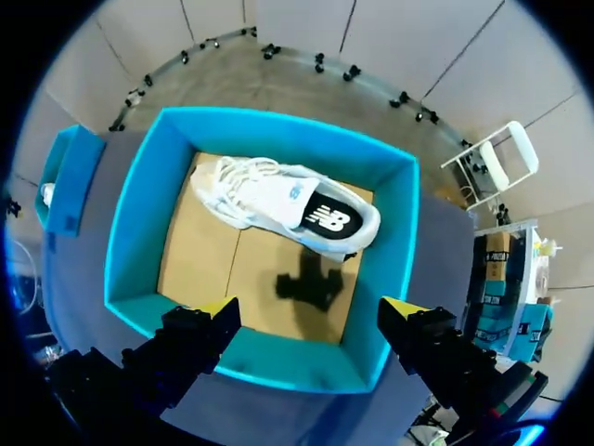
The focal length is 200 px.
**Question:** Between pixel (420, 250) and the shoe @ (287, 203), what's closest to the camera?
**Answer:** Checking pixel (420, 250) against the shoe @ (287, 203), the one with less depth is the shoe @ (287, 203).

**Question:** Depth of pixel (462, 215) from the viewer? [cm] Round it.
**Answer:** Along the camera's viewing axis, pixel (462, 215) is 38 cm out.

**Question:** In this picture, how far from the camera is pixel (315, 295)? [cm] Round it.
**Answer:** The depth of pixel (315, 295) is 31 cm.

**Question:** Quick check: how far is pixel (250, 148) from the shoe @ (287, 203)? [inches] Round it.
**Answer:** The shoe @ (287, 203) lies at a distance from pixel (250, 148) of about 6 in.

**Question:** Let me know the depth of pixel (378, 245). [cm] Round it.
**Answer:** The camera is separated from pixel (378, 245) by 28 cm.

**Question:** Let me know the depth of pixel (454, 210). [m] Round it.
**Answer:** From where the picture was taken, pixel (454, 210) is about 0.38 m away.

